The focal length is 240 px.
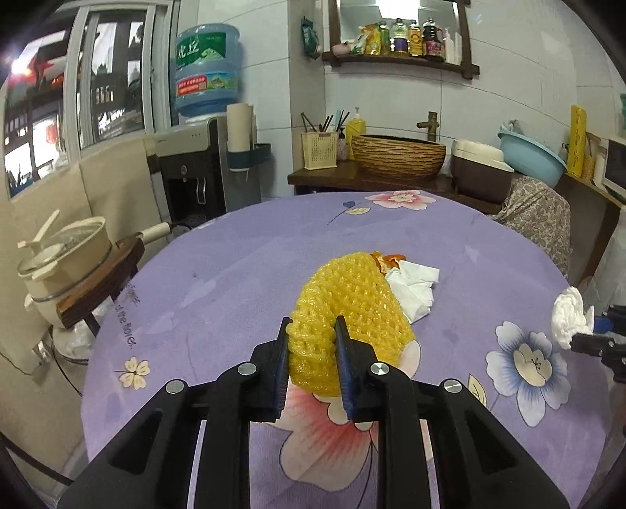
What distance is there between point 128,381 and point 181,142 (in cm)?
78.0

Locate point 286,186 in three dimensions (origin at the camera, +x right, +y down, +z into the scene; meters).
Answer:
(-0.116, -0.312, 0.949)

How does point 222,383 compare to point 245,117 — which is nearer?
point 222,383

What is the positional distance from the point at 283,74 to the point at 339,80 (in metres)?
0.415

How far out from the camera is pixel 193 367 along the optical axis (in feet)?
0.633

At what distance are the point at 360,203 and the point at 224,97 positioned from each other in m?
0.662

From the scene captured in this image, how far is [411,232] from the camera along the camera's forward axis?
1.251 feet

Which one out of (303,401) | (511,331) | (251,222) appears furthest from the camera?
(251,222)

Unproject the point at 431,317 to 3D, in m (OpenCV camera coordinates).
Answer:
(0.132, 0.062, 0.243)

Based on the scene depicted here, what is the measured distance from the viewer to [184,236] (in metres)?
0.397

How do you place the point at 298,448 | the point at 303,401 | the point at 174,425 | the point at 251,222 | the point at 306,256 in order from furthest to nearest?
the point at 251,222
the point at 306,256
the point at 303,401
the point at 298,448
the point at 174,425

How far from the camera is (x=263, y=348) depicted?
0.307 feet

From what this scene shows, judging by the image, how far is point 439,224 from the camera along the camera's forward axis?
1.313 feet

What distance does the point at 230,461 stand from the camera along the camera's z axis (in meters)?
0.039

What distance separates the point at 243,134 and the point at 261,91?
275mm

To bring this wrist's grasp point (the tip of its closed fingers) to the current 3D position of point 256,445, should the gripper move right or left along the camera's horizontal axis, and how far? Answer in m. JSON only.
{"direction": "left", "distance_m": 0.044}

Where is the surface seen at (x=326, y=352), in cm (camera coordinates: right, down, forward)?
(0.5, 4.0, 10.2)

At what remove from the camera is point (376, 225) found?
397mm

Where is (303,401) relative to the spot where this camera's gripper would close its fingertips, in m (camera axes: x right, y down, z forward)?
(-0.009, 0.078, 0.042)

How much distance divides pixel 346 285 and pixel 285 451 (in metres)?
0.131

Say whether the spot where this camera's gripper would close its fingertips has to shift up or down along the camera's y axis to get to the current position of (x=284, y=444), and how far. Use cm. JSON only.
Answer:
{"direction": "down", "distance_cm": 10.0}

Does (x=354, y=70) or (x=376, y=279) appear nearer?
(x=376, y=279)

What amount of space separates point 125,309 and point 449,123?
1.325m

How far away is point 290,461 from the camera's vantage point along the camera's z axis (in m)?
0.129

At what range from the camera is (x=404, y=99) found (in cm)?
90.2

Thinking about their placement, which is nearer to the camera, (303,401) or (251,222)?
(303,401)

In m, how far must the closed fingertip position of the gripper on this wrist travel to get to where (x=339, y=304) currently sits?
0.018
